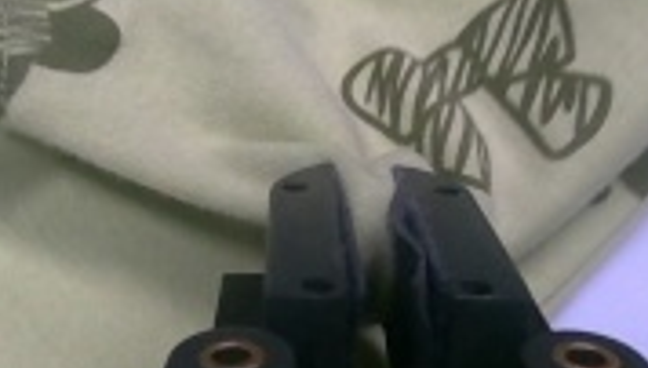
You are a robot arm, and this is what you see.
depth from camera for pixel column 489, row 60
(in centimetres) Answer in JSON.
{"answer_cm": 12.2}
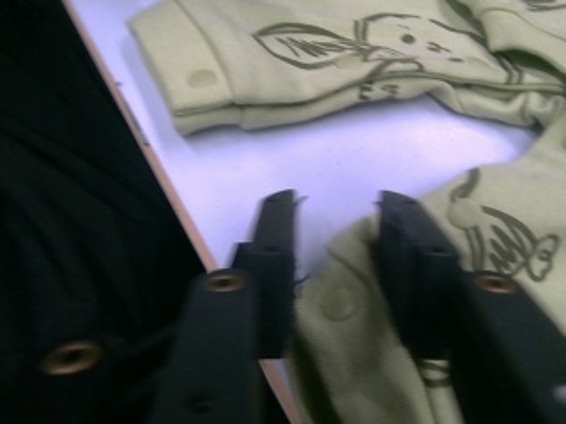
depth from camera for pixel column 375, row 302
(in centimetres) Answer in JSON.
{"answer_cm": 8.7}
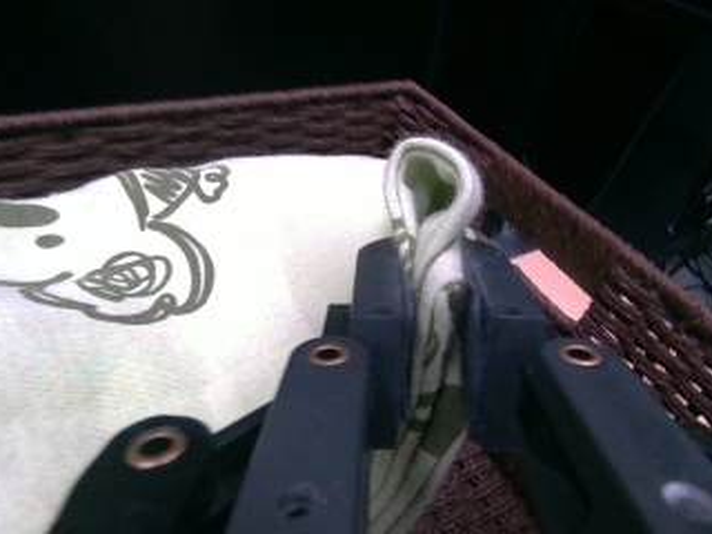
depth from camera for pixel column 530, row 161
(in centimetres) Answer in JSON.
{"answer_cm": 125.9}
